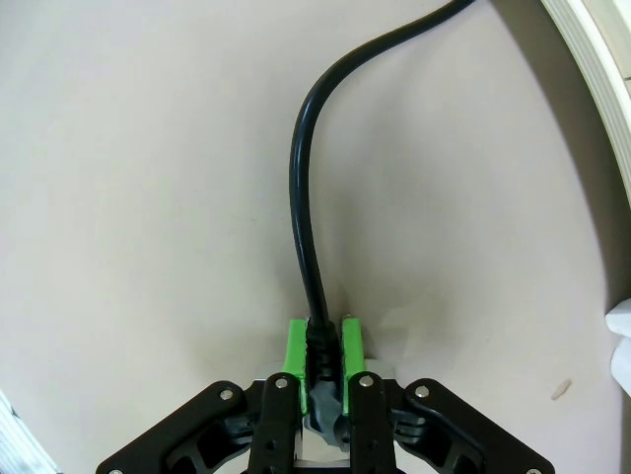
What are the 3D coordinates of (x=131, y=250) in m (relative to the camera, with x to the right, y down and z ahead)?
(-0.090, 0.003, 0.158)

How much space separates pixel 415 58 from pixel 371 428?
14.3cm

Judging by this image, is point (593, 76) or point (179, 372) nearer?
point (593, 76)

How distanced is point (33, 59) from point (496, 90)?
25.1 centimetres

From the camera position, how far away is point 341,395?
126mm

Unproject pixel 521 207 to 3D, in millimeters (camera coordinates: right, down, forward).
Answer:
(97, -17, 150)

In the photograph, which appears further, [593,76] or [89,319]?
[89,319]

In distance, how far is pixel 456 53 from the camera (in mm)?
138

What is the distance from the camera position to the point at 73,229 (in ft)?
0.52

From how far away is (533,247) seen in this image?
6.02 inches

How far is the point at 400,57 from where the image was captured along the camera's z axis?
0.457ft

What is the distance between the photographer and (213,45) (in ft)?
0.46

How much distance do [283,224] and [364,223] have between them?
35 mm

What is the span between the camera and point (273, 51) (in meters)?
0.14

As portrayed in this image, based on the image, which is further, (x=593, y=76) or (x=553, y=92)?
(x=553, y=92)

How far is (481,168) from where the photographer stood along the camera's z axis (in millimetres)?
147

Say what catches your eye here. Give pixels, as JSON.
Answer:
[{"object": "cable", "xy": [298, 197]}]
